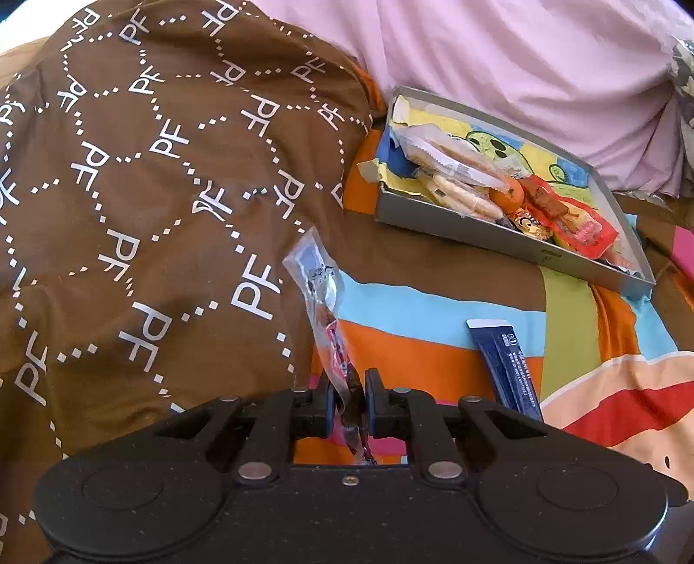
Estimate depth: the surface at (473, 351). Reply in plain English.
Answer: Roughly 22.3 cm from the viewpoint.
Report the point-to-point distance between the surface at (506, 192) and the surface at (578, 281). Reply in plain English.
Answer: roughly 12.5 cm
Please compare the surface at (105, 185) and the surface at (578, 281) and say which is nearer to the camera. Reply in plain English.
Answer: The surface at (105, 185), it seems.
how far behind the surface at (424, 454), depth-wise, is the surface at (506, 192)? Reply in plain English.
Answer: About 18.7 cm further away.
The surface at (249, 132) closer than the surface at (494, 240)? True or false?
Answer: True.
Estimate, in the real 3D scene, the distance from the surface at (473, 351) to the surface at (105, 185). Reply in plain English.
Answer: Close to 28.1 cm.
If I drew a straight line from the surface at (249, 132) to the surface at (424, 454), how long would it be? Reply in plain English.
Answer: I get 23.6 cm.
